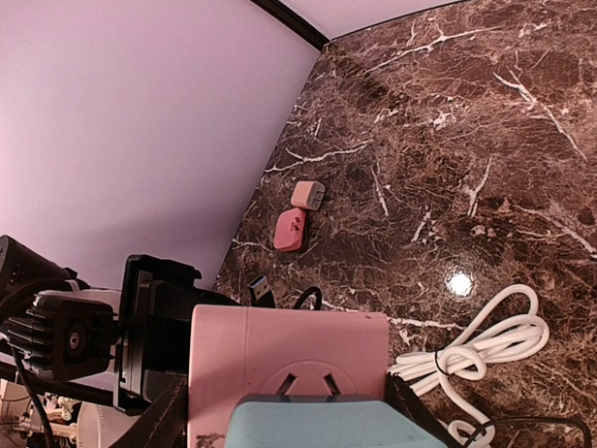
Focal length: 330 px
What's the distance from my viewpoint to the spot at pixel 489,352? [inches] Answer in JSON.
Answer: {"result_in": 8.6}
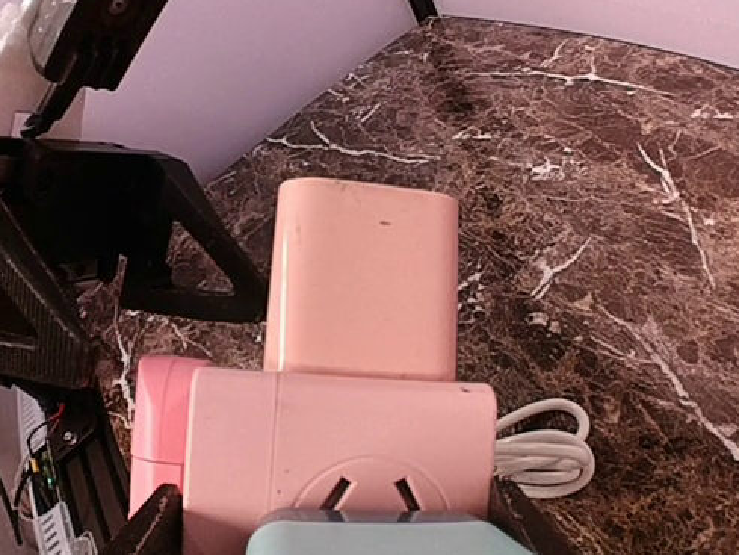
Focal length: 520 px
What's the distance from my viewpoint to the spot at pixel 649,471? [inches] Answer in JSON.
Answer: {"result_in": 10.3}
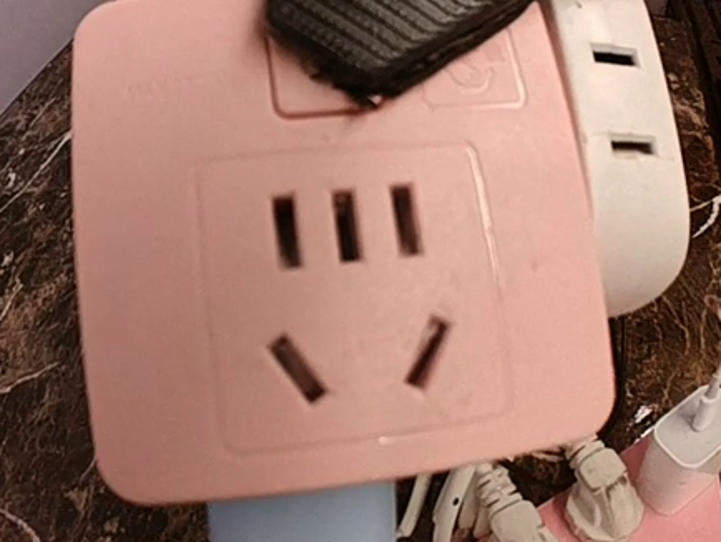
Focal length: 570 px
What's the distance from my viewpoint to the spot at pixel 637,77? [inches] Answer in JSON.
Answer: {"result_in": 2.6}
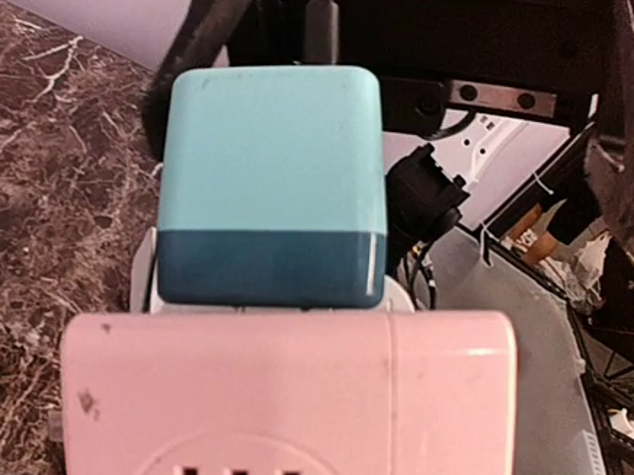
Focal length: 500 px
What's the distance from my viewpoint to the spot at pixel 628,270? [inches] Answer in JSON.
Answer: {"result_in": 118.9}
